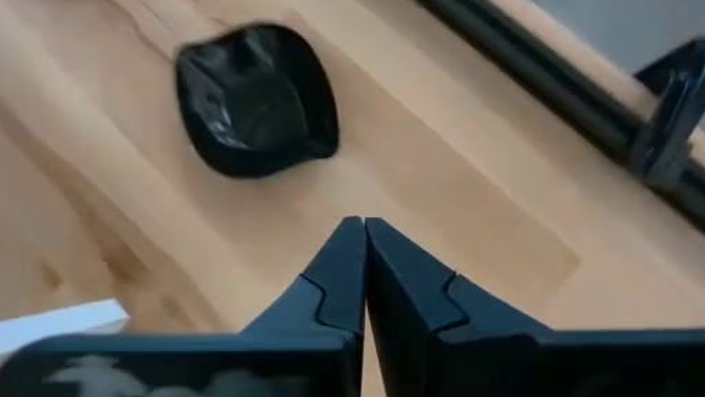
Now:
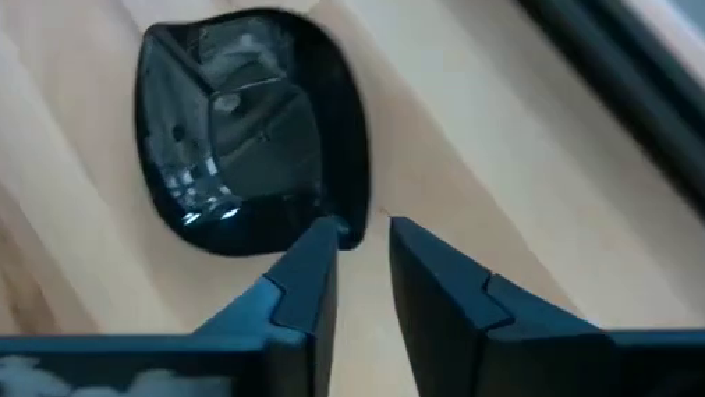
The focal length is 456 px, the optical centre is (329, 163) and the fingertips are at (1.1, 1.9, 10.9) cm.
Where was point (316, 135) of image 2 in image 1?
[299, 101]
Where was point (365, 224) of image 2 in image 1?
[338, 145]
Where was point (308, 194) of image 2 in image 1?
[300, 137]
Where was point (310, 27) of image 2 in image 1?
[285, 31]
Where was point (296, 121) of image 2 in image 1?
[285, 96]
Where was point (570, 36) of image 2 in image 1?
[457, 22]
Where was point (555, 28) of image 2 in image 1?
[446, 17]
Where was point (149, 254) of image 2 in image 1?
[199, 199]
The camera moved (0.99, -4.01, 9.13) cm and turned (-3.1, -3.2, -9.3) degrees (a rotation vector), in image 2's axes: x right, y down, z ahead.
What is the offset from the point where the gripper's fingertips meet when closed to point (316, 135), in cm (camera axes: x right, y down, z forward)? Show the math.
In image 1: (299, 101)
Lens distortion: small
Without the rotation = (299, 101) rotated by (3.1, 3.2, 9.3) degrees = (337, 74)
Disparity in y = 74 - 135 = -61 px
Pixels from centre = 74 - 163 = -89 px
Depth = (focal length * move down - pixels from centre * move ahead) / disparity = (456 * (-4.01) - (-89) * 9.13) / (-61) = (-1828.56 - (-812.57)) / (-61) = -1015.99 / (-61) = 16.7 cm
Right of the camera = (x - centre x) * depth / focal length = (316 - 329) * 16.7 / 456 = -0.5 cm
Down from the camera = (y - centre y) * depth / focal length = (135 - 163) * 16.7 / 456 = -1.0 cm
From the fingertips = (right, down, depth) - fingertips = (-0.5, -1.0, 16.7) - (1.1, 1.9, 10.9) = (-1.6, -2.9, 5.8) cm
Is that point where the fingertips would close? no
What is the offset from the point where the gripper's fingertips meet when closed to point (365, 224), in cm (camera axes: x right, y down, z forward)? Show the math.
In image 1: (338, 145)
Lens distortion: small
Without the rotation = (338, 145) rotated by (3.1, 3.2, 9.3) degrees = (368, 124)
Disparity in y = 124 - 224 = -100 px
Pixels from centre = 124 - 163 = -39 px
Depth = (focal length * move down - pixels from centre * move ahead) / disparity = (456 * (-4.01) - (-39) * 9.13) / (-100) = (-1828.56 - (-356.07)) / (-100) = -1472.49 / (-100) = 14.7 cm
Right of the camera = (x - centre x) * depth / focal length = (365 - 329) * 14.7 / 456 = 1.2 cm
Down from the camera = (y - centre y) * depth / focal length = (224 - 163) * 14.7 / 456 = 2.0 cm
From the fingertips = (right, down, depth) - fingertips = (1.2, 2.0, 14.7) - (1.1, 1.9, 10.9) = (0.1, 0.1, 3.8) cm
Is that point where the fingertips would close? no
